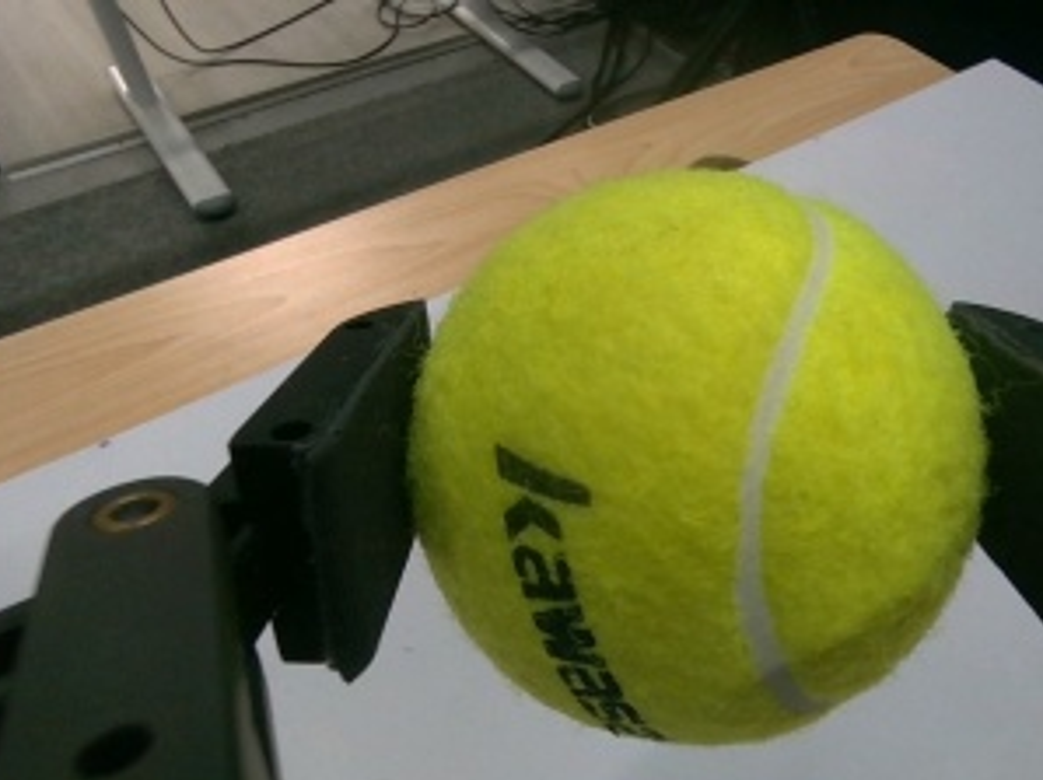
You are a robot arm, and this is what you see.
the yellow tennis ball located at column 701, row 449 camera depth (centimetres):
7.0
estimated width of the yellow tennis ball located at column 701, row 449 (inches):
2.5
